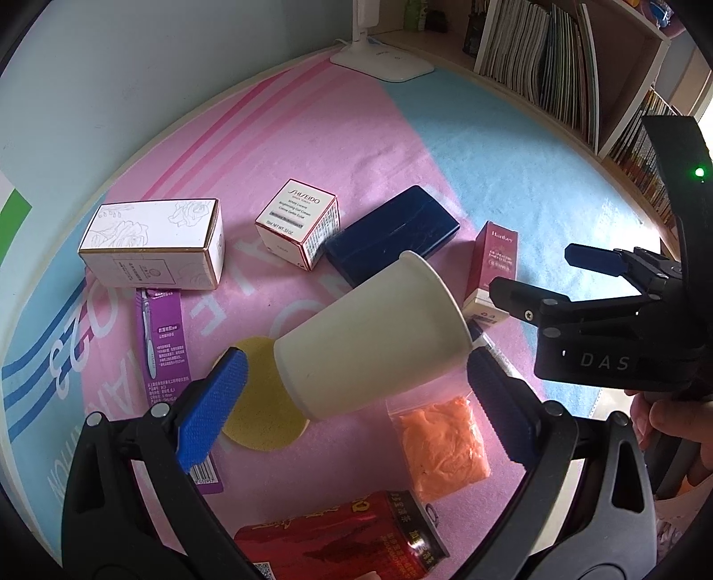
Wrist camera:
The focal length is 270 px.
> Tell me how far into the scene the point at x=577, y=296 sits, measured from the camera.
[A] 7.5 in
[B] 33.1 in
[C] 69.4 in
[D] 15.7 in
A
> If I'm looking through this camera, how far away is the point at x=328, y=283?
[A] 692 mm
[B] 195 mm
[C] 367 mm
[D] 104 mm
B
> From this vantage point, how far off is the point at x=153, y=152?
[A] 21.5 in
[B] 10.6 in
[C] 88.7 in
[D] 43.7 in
B
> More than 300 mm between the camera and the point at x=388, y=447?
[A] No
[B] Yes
A
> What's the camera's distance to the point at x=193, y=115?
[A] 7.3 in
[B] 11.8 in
B
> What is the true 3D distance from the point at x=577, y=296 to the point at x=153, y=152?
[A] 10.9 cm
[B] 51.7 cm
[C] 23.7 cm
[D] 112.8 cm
B
